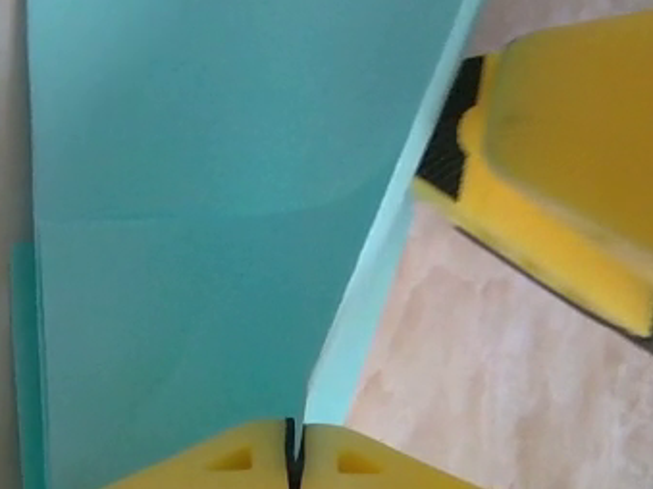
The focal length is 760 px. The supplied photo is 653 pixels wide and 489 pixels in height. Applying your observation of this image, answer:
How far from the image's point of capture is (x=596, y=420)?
0.295 m

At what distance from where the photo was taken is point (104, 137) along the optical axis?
0.102 m

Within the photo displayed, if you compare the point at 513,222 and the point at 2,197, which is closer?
the point at 2,197

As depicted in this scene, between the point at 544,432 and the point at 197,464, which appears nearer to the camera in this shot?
the point at 197,464

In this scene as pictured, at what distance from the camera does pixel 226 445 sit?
0.085 m

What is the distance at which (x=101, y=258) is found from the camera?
0.103m

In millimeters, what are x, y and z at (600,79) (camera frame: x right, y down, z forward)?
(27, -16, 74)

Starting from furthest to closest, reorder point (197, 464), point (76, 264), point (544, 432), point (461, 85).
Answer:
1. point (544, 432)
2. point (461, 85)
3. point (76, 264)
4. point (197, 464)

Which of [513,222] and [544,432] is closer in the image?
[513,222]

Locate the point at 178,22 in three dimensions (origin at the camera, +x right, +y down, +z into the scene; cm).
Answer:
(-2.2, -3.3, 11.0)

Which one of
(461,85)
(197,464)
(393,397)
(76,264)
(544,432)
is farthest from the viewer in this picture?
(544,432)

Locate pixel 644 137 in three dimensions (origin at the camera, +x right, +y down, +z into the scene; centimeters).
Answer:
(3.0, -1.0, 7.2)

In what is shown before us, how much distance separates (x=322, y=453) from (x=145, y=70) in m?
0.059

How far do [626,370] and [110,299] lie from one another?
0.908 ft

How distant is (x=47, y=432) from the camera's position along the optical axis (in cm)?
9.9

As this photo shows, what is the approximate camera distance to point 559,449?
26.3 centimetres

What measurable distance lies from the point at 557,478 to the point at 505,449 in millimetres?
49

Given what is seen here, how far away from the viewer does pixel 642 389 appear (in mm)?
352

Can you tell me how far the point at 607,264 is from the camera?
132mm

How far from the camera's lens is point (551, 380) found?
25.3cm

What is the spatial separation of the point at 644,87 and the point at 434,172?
0.052m

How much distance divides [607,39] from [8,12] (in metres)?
0.069
